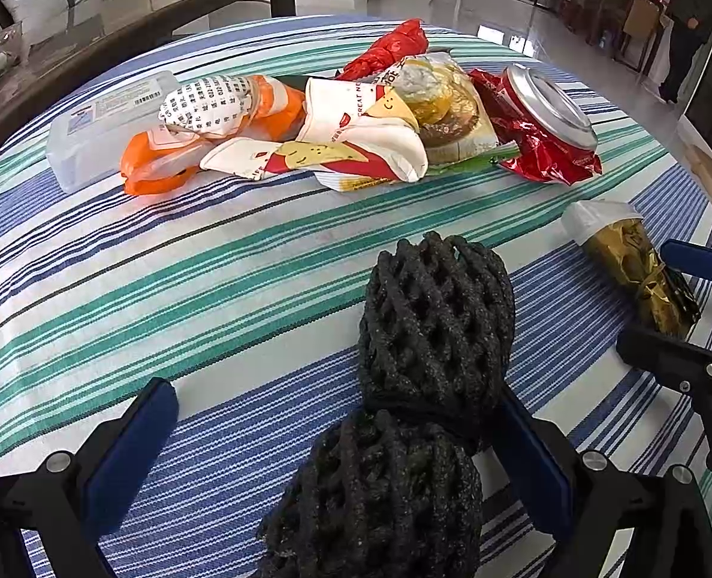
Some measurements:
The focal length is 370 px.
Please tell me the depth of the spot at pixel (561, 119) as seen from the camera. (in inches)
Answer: 5.9 in
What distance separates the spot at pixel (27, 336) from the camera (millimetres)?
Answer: 111 mm
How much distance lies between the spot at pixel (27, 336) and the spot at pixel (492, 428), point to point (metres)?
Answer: 0.184 m
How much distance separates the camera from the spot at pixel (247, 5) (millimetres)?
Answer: 681 mm
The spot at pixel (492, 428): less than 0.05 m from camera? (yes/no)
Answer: No
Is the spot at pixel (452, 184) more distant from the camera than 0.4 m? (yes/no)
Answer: No
